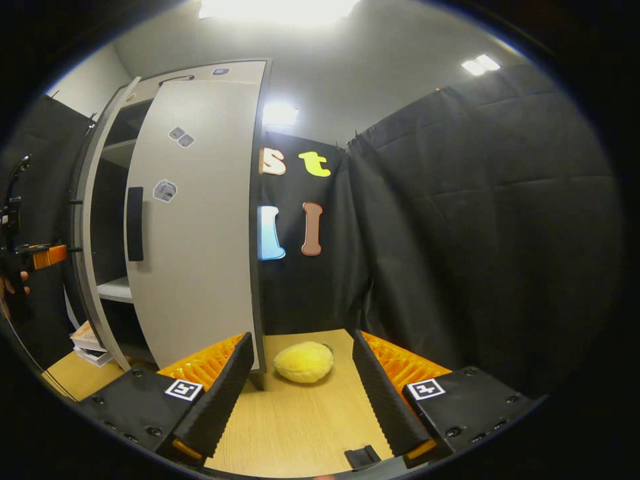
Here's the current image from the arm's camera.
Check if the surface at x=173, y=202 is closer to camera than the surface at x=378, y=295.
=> Yes.
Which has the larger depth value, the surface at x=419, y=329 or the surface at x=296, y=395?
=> The surface at x=419, y=329.
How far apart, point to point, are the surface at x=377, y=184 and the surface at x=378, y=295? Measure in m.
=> 0.716 metres.
